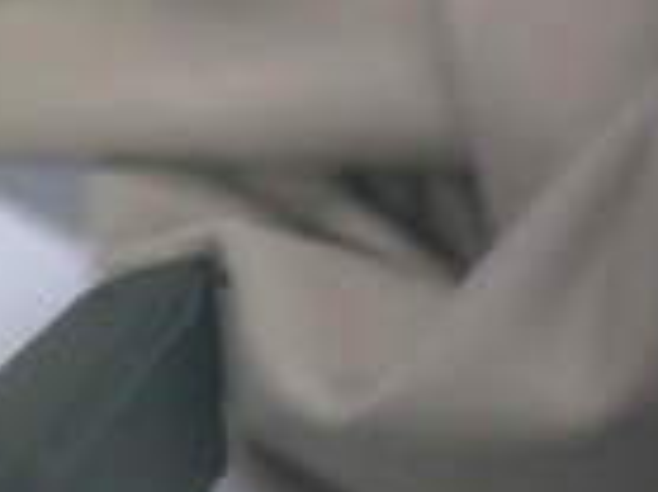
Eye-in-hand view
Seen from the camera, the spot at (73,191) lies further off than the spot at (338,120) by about 0.023 m.
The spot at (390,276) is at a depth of 0.097 m.
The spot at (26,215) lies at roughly 0.122 m from the camera.
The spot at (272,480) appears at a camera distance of 0.095 m.
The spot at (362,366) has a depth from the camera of 0.090 m.
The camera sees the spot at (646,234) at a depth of 0.080 m.
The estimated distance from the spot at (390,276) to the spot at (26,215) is 0.047 m.
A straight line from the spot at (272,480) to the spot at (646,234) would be 0.041 m long.
